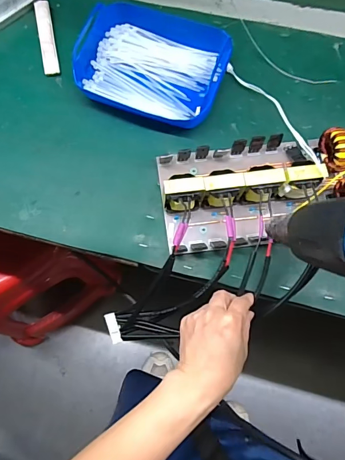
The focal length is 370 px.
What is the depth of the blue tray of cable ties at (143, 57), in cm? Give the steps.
Endpoints: (77, 38), (220, 84)
True span ~ 20.6 cm
Span in the image = sqrt((220 - 77)**2 + (84 - 38)**2) = 150 px
Depth = focal length * true span / span in the image = 370 * 20.6 / 150 = 50.8 cm
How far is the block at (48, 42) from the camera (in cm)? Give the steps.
Endpoints: (40, 0), (53, 76)
True span ~ 11.5 cm
Span in the image = sqrt((53 - 40)**2 + (76 - 0)**2) = 77 px
Depth = focal length * true span / span in the image = 370 * 11.5 / 77 = 55.3 cm
